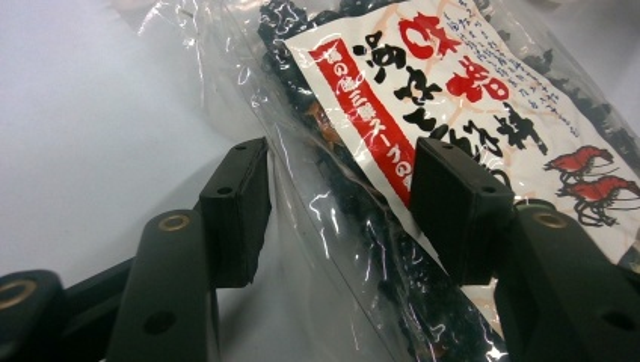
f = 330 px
Seen from the camera, of the point at column 631, row 233 and the point at column 408, row 341 the further one is the point at column 631, row 233.
Measured point to point, the point at column 67, row 76 and the point at column 430, row 95 are 12 cm apart.
The image puts the point at column 67, row 76 at a depth of 10 cm.
The image puts the point at column 405, row 199 at a depth of 10 cm.
Between the point at column 430, row 95 and the point at column 172, row 346, the nearer to the camera turns out to be the point at column 172, row 346.
